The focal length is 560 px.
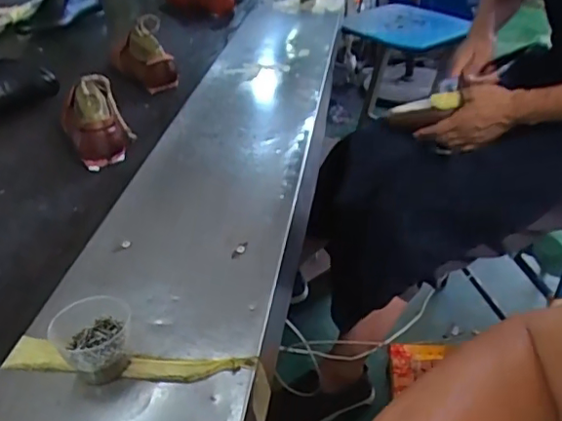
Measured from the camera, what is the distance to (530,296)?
157.4cm

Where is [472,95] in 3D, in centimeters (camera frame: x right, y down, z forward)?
(36.1, -21.6, 104.9)

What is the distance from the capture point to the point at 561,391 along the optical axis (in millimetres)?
332

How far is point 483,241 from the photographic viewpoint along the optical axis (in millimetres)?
1003

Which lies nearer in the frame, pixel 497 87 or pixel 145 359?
pixel 145 359

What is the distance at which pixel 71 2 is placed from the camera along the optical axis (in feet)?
4.939

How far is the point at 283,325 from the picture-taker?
97.3 centimetres

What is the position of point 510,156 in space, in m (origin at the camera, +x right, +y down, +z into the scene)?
(0.409, -0.096, 0.992)

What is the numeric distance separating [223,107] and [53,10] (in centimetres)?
82.8

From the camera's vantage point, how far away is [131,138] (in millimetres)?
925

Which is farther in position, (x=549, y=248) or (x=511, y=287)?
(x=511, y=287)

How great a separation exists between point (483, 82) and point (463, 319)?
68.6 centimetres

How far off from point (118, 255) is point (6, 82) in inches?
23.15

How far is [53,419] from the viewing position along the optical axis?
44.1cm

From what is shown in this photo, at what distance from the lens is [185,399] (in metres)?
0.446

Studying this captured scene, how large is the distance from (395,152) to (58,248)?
655mm

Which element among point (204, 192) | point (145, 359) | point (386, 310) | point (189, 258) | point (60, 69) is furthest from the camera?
point (60, 69)

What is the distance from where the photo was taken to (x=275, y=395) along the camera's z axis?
1216 mm

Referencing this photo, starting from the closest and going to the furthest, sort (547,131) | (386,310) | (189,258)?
(189,258), (547,131), (386,310)

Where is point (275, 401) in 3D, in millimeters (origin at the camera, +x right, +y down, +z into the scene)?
(-12, 419, 1224)

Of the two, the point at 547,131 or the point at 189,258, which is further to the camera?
the point at 547,131

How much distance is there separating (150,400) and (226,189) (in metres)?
0.342

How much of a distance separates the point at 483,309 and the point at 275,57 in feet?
2.882
